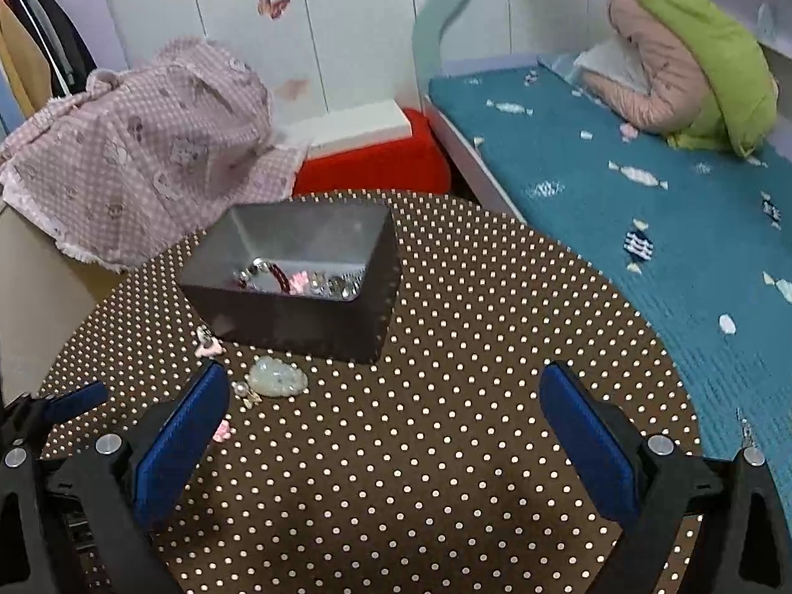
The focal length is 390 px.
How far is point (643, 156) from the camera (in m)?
0.88
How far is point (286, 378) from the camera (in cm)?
24.9
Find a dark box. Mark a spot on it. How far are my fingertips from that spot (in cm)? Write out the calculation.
Where the fingertips would meet: at (386, 361), depth ≈ 12.9 cm
Dark box: at (337, 236), depth ≈ 31.0 cm
Forward = object depth − fingertip depth = 31.0 − 12.9 = 18.1 cm
Right of the fingertips ≈ -3.8 cm
Down from the fingertips ≈ -5.2 cm
Straight-line distance = √(forward² + right² + down²) = √(18.1² + (-3.8)² + (-5.2)²) = 19.2 cm
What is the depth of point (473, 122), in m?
1.12
